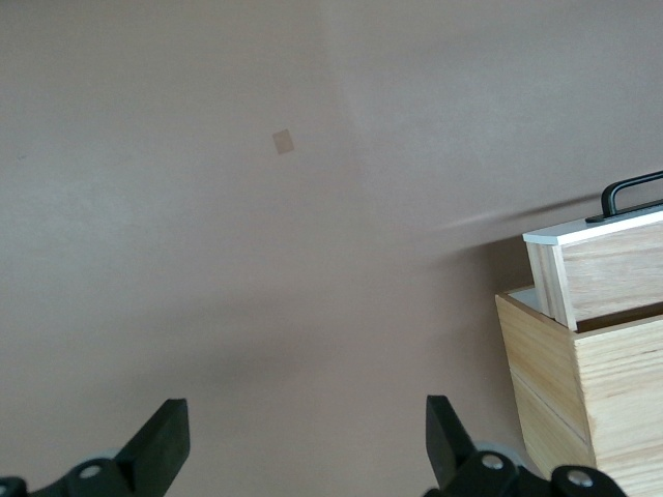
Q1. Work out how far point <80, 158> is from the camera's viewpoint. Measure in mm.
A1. It's roughly 563 millimetres from the lens.

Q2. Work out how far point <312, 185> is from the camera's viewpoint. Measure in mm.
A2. It's roughly 563 millimetres from the lens.

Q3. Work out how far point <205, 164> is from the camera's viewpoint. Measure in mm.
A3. It's roughly 562 millimetres from the lens.

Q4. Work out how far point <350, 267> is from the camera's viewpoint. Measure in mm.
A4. It's roughly 576 millimetres from the lens.

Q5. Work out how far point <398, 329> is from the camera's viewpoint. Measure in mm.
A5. It's roughly 586 millimetres from the lens.

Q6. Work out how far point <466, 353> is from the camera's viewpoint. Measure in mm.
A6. It's roughly 589 millimetres from the lens.

